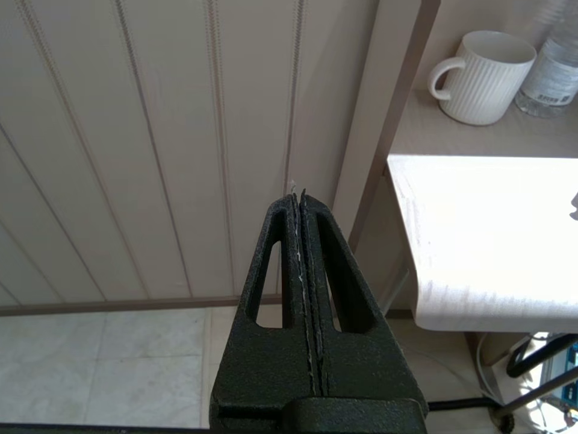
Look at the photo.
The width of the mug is 9.7 centimeters.
